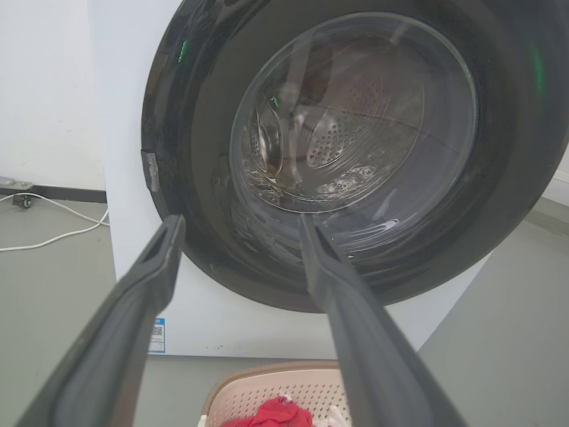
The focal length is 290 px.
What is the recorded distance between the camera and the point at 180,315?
513 millimetres

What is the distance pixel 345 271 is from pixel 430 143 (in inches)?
16.01

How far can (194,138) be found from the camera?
1.061 feet

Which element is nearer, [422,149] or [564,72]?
[564,72]

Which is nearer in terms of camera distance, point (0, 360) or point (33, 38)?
point (0, 360)

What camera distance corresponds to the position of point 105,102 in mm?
300

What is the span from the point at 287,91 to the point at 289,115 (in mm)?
35

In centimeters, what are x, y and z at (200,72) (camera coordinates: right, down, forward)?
(-8.7, -14.6, 28.6)

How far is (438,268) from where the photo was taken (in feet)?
1.531

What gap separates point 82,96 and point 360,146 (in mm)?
875

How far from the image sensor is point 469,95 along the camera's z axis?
1.176 feet

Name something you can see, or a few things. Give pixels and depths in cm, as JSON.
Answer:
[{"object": "basket", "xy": [261, 388], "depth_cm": 49.0}]

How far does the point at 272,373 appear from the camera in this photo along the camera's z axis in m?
0.483

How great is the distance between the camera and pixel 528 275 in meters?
1.134

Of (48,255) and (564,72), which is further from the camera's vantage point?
(48,255)

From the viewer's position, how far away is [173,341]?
0.555m

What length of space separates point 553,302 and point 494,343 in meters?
0.383

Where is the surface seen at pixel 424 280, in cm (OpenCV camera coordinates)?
(21.3, 10.3, 47.5)
